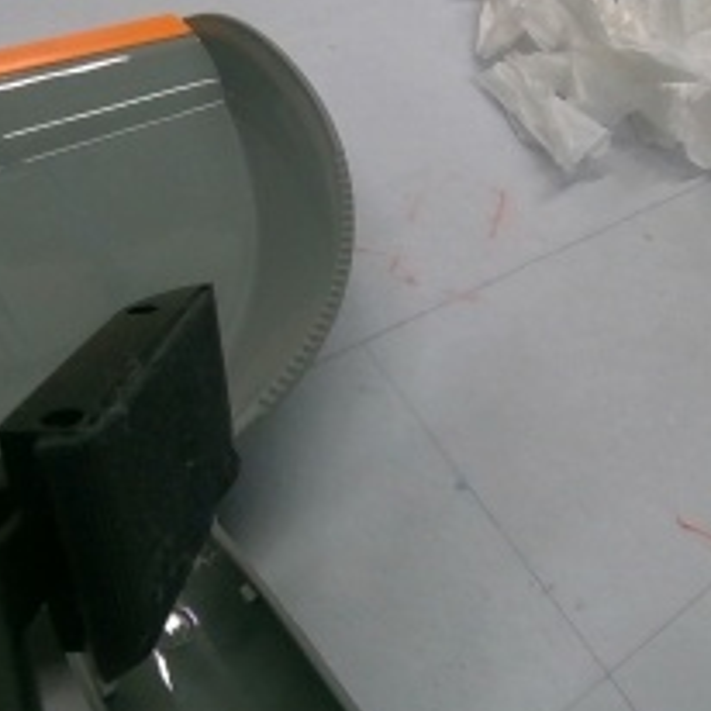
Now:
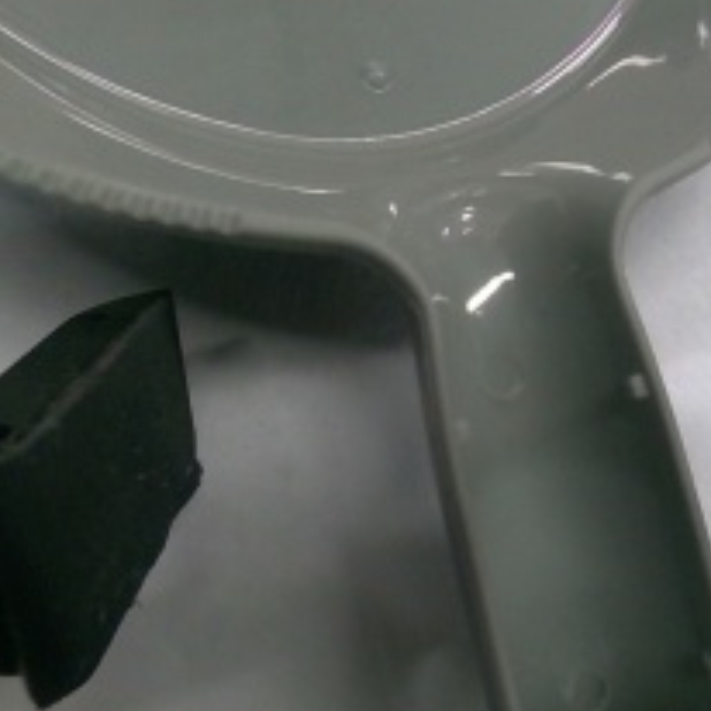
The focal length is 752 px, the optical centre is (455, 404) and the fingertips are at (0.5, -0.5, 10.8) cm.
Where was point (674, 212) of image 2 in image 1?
[333, 444]
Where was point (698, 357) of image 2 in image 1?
[393, 544]
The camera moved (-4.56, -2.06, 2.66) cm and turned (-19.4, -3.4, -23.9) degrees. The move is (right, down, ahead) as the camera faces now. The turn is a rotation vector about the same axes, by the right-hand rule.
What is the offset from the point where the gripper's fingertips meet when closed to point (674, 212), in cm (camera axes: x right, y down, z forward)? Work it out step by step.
Match in image 1: (333, 444)
Lens distortion: small
Without the rotation = (333, 444) rotated by (19.4, 3.4, 23.9) degrees = (421, 145)
Disparity in x = 421 - 674 = -253 px
Pixels from centre = 421 - 455 = -34 px
Depth = (focal length * move right - pixels from centre * move ahead) / disparity = (752 * (-4.56) - (-34) * 2.66) / (-253) = (-3429.12 - (-90.44)) / (-253) = -3338.68 / (-253) = 13.2 cm
Right of the camera = (x - centre x) * depth / focal length = (674 - 455) * 13.2 / 752 = 3.8 cm
Down from the camera = (y - centre y) * depth / focal length = (212 - 404) * 13.2 / 752 = -3.4 cm
Offset = (right, down, depth) - fingertips = (3.8, -3.4, 13.2) - (0.5, -0.5, 10.8) = (3.3, -2.9, 2.4) cm
If I closed now, would that point be between the fingertips? no
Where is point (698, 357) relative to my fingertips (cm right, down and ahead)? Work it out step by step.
Match in image 1: (393, 544)
Lens distortion: small
Without the rotation = (393, 544) rotated by (19.4, 3.4, 23.9) degrees = (439, 266)
Disparity in x = 439 - 698 = -259 px
Pixels from centre = 439 - 455 = -16 px
Depth = (focal length * move right - pixels from centre * move ahead) / disparity = (752 * (-4.56) - (-16) * 2.66) / (-259) = (-3429.12 - (-42.56)) / (-259) = -3386.56 / (-259) = 13.1 cm
Right of the camera = (x - centre x) * depth / focal length = (698 - 455) * 13.1 / 752 = 4.2 cm
Down from the camera = (y - centre y) * depth / focal length = (357 - 404) * 13.1 / 752 = -0.8 cm
Offset = (right, down, depth) - fingertips = (4.2, -0.8, 13.1) - (0.5, -0.5, 10.8) = (3.7, -0.3, 2.3) cm
If I closed now, would that point be between the fingertips? no
